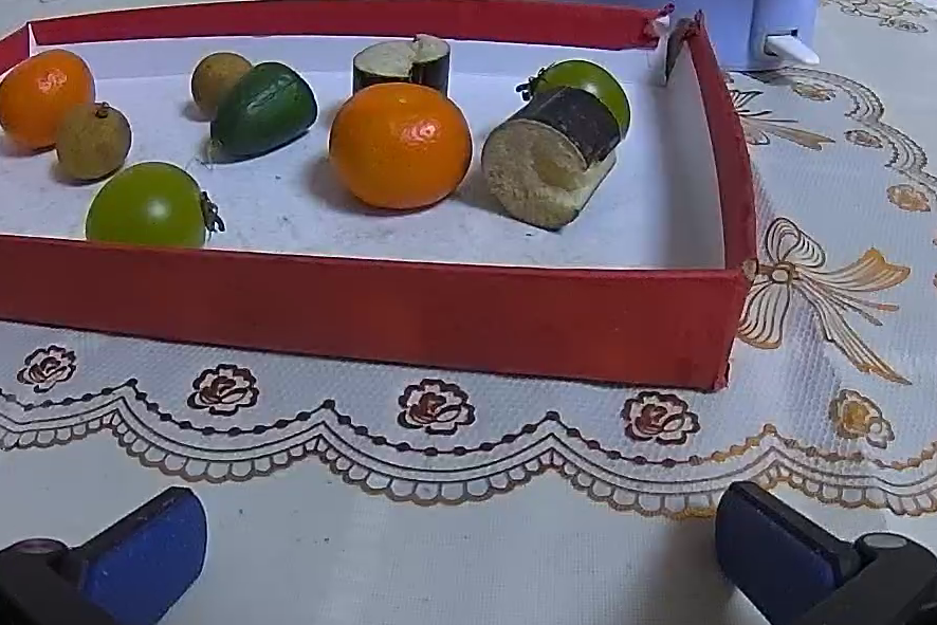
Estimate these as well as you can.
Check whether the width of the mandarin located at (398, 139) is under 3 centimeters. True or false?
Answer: false
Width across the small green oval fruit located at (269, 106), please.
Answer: about 4.0 centimeters
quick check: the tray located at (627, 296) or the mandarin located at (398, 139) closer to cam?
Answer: the tray
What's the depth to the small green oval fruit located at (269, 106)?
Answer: about 26.6 centimeters
